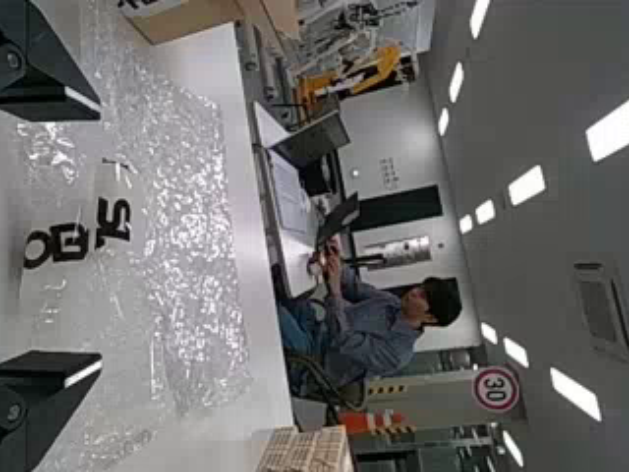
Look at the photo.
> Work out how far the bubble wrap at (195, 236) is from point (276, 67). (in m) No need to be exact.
approximately 5.3 meters
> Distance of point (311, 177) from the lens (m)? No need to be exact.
approximately 1.8 meters
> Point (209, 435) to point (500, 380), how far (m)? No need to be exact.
approximately 4.9 meters
